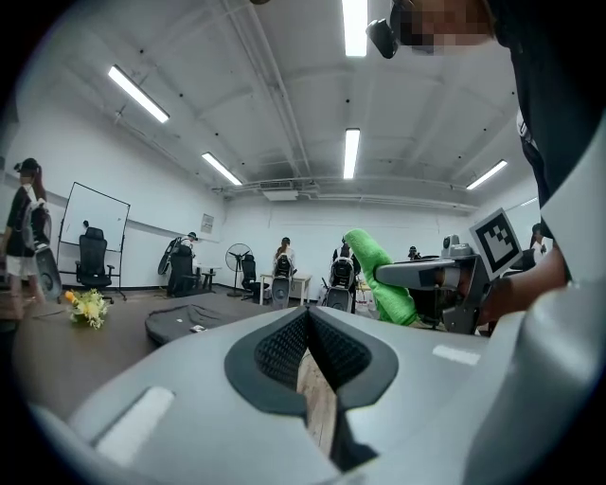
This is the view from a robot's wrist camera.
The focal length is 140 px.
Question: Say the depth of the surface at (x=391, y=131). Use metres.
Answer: 2.06 m

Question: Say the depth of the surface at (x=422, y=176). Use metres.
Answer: 3.09 m

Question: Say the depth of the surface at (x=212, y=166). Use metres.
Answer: 2.99 m

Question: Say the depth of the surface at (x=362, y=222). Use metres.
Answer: 3.69 m

